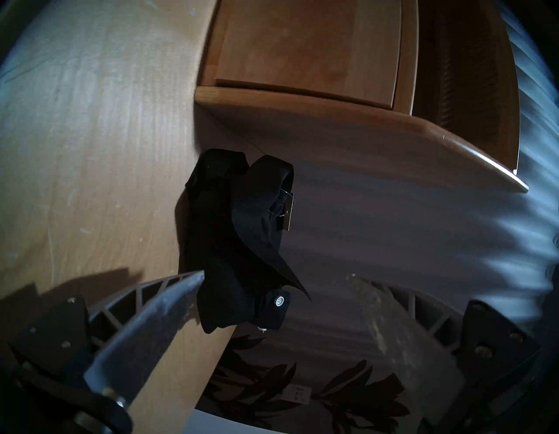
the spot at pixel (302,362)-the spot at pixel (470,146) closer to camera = The spot at pixel (470,146).
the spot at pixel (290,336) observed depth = 111 cm.
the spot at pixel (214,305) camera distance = 20 cm.
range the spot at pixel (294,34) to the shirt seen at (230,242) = 19 cm.
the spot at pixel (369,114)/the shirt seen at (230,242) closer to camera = The spot at pixel (369,114).
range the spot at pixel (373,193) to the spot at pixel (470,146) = 88 cm.
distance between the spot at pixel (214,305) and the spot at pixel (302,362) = 107 cm.
